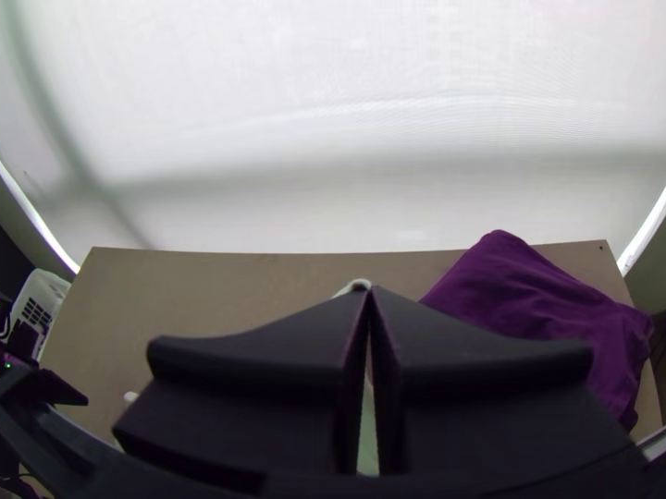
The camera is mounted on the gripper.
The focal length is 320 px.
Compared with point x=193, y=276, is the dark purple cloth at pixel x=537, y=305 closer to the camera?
Yes
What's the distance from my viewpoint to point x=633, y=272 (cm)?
61.0 centimeters
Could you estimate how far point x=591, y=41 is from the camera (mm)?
249 millimeters
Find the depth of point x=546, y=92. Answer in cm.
33.2 centimeters
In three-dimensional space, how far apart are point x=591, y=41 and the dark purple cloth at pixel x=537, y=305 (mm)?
369 millimeters
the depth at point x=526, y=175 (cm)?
44.9 centimeters
